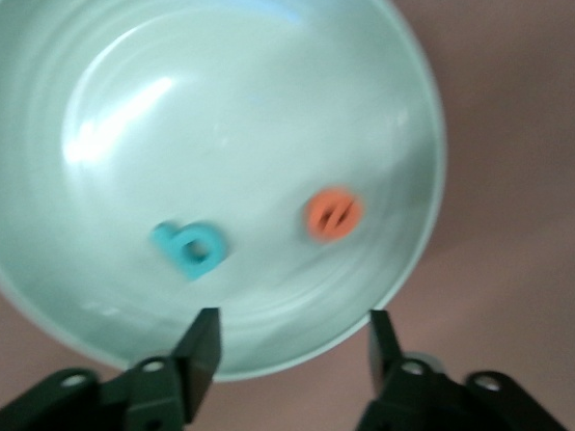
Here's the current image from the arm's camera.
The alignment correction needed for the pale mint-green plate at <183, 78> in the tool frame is 4.9 cm to the left and 10.3 cm up.
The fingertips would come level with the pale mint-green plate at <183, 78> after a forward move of 2.1 cm.
